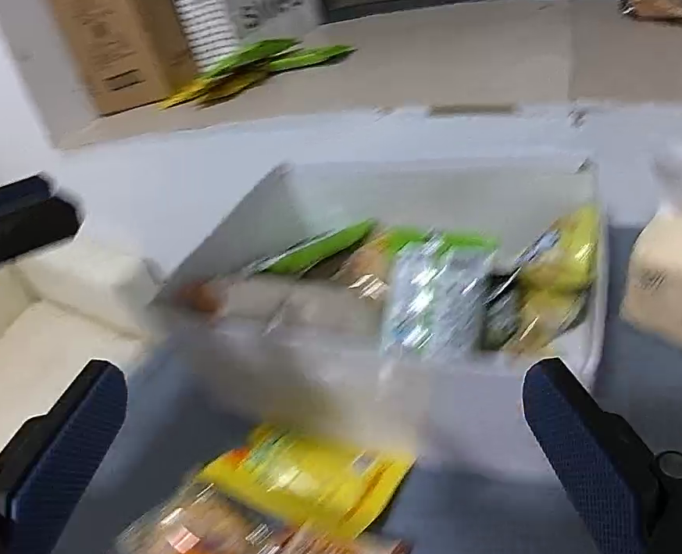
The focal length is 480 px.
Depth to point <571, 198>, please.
34.6 cm
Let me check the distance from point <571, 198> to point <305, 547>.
31.5 cm
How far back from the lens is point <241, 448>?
32.3 cm
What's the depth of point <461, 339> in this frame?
30.2 cm
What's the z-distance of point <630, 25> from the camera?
49.8 cm
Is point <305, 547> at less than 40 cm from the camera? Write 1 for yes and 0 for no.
1
